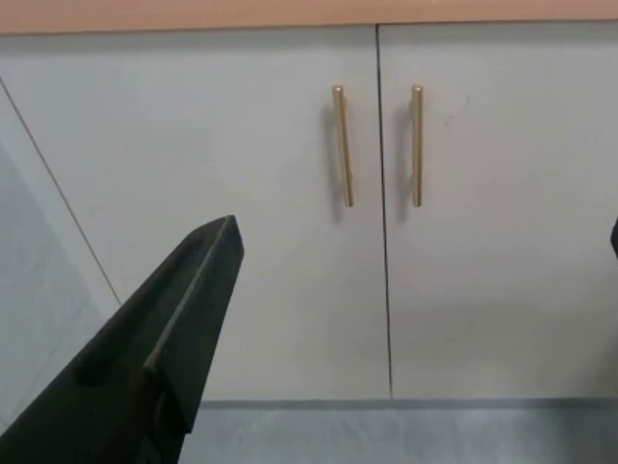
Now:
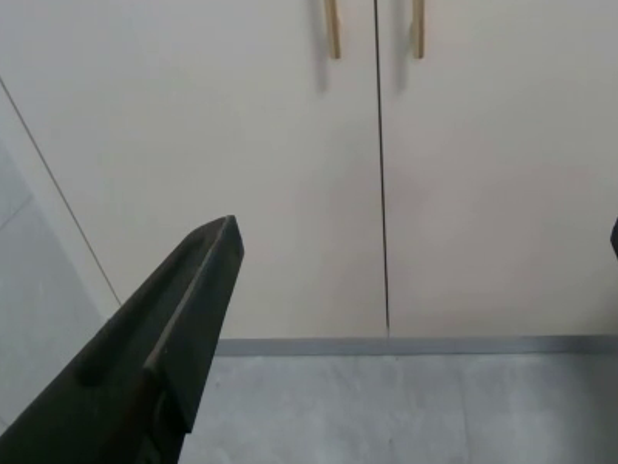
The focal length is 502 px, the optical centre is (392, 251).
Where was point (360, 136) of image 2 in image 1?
[369, 254]
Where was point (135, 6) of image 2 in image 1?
[185, 165]
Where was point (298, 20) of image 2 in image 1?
[319, 174]
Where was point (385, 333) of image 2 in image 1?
[388, 394]
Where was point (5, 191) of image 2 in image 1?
[71, 297]
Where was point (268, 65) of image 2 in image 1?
[292, 205]
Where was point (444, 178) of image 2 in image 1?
[439, 283]
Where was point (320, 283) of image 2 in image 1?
[333, 359]
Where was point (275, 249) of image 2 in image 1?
[295, 334]
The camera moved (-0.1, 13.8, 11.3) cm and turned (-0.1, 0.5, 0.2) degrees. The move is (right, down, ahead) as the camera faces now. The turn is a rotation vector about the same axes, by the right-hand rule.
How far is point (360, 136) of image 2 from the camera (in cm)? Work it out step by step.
In image 1: (369, 254)
Lens distortion: small
Corrected for the turn = (369, 254) rotated by (0.1, -0.5, -0.2) degrees = (365, 253)
Shift in y = 253 - 136 = 117 px
Pixels from centre = 253 - 251 = 2 px
Depth = (focal length · move down - pixels from centre · move ahead) / shift = (502 · 13.8 - 2 · 11.3) / 117 = (6927.6 - 22.6) / 117 = 6905 / 117 = 59.0 cm
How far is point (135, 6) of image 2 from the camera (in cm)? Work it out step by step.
In image 1: (185, 165)
Lens distortion: small
Corrected for the turn = (185, 165) rotated by (0.1, -0.5, -0.2) degrees = (179, 165)
Shift in y = 165 - 6 = 159 px
Pixels from centre = 165 - 251 = -86 px
Depth = (focal length · move down - pixels from centre · move ahead) / shift = (502 · 13.8 - (-86) · 11.3) / 159 = (6927.6 - (-971.8)) / 159 = 7899.4 / 159 = 49.7 cm
